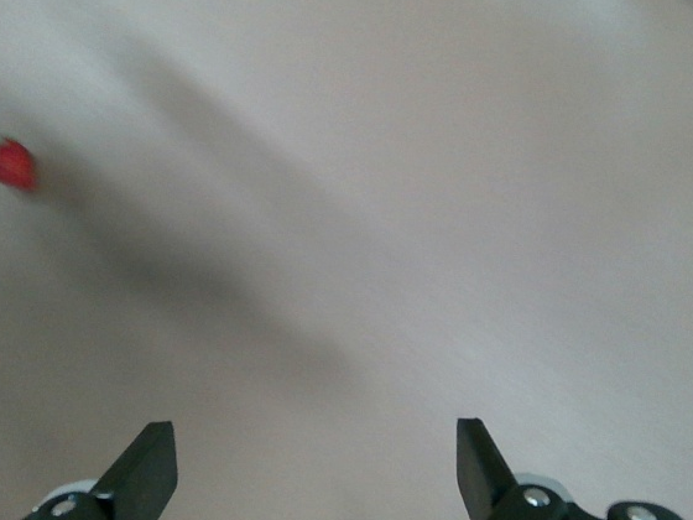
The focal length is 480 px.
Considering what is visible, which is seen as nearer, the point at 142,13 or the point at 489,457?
the point at 489,457

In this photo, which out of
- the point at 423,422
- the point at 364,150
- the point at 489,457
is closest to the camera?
the point at 489,457

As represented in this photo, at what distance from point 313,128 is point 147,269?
150mm

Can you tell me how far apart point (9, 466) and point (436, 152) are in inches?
13.76

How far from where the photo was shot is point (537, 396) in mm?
315

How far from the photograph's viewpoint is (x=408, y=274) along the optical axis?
1.066ft

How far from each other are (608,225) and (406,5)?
0.703ft

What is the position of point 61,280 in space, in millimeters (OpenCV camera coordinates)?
(-193, 14, 322)

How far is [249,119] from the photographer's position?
1.106 feet

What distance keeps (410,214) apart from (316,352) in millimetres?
113

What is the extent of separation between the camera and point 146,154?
1.095ft

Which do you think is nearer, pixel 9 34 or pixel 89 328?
pixel 89 328

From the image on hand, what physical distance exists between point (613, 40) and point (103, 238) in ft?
1.281

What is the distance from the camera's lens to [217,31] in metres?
0.345

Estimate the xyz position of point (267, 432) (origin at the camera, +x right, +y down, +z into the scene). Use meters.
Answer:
(-0.051, 0.112, 0.312)

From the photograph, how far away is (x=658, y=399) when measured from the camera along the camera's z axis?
0.315 meters

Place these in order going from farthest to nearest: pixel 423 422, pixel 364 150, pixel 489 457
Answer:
pixel 364 150 → pixel 423 422 → pixel 489 457

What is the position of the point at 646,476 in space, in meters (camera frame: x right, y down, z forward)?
(0.195, 0.141, 0.310)

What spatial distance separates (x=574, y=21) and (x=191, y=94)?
28.5 centimetres

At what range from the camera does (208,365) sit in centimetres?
31.7

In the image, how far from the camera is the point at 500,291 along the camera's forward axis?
1.061 ft

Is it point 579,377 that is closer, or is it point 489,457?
point 489,457

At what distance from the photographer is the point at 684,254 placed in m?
0.326
